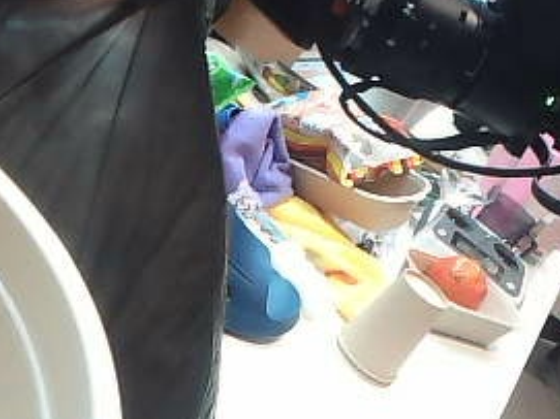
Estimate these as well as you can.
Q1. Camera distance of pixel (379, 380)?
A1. 36.4 inches

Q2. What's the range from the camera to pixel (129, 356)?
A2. 18.9 inches

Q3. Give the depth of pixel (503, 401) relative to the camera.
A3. 42.3 inches

